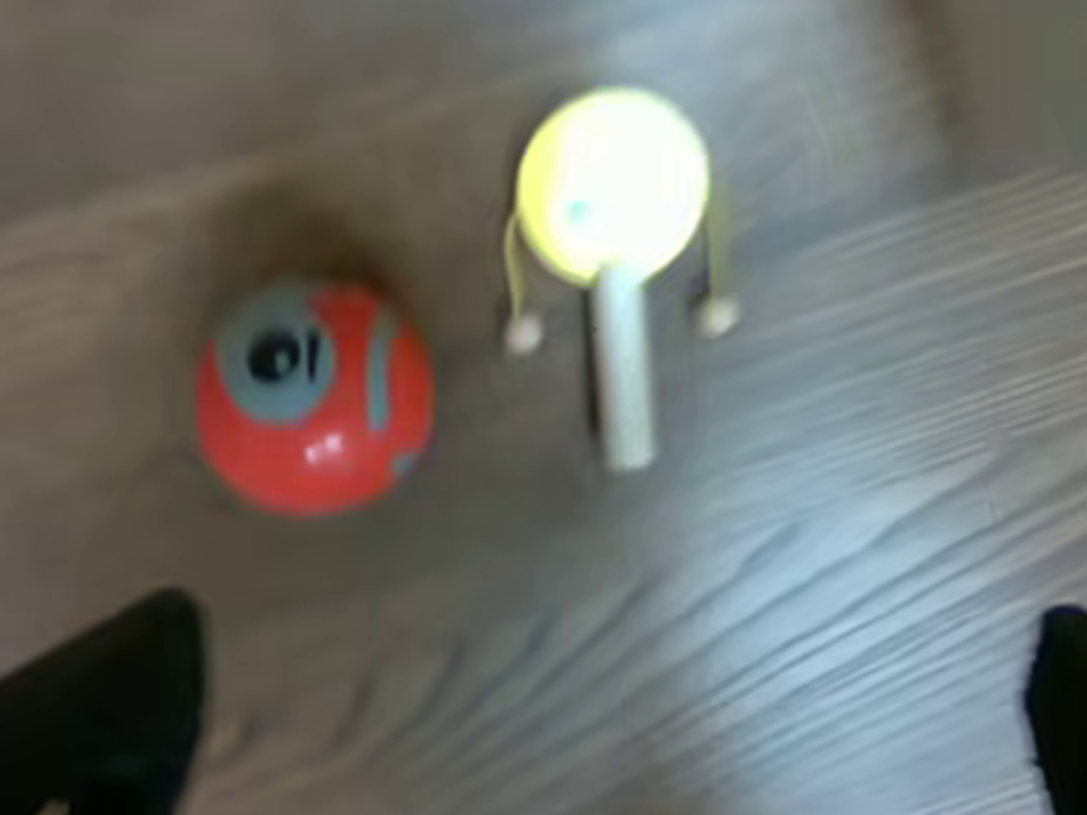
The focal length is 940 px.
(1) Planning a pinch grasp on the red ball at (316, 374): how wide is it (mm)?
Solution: 53 millimetres.
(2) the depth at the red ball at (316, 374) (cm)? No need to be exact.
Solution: 21 centimetres.
